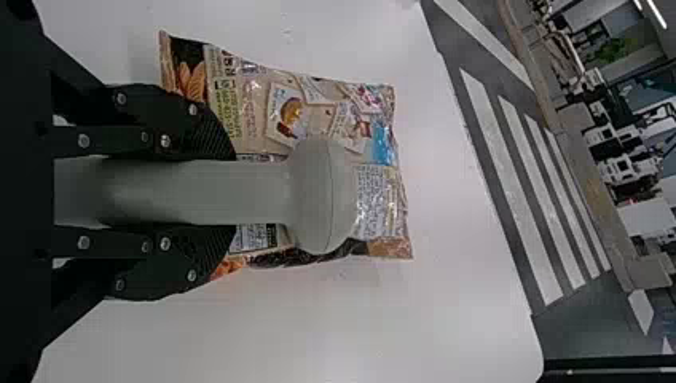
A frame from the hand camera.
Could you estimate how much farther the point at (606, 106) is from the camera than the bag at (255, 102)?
25.4 ft
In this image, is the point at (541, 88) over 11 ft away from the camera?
yes
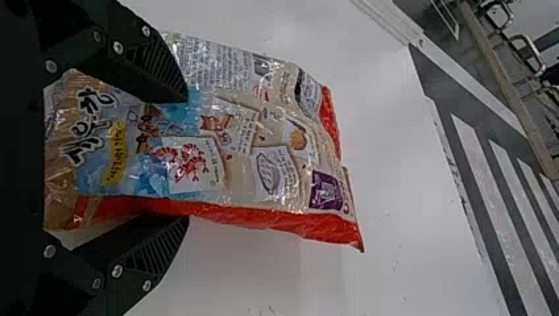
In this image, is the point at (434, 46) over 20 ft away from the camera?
no
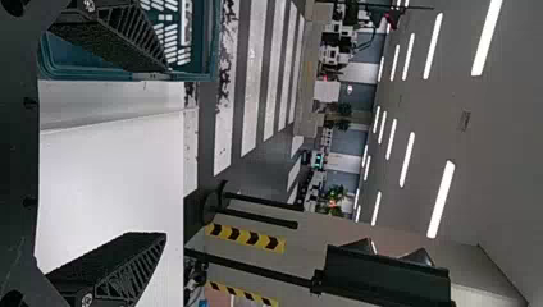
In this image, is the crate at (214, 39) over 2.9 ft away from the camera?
no
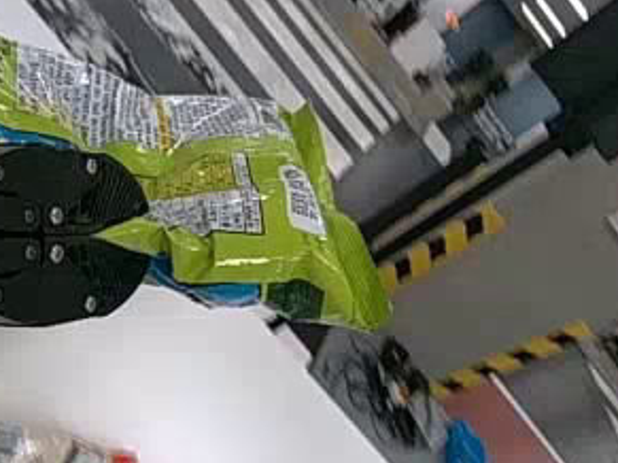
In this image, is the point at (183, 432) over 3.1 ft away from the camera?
no
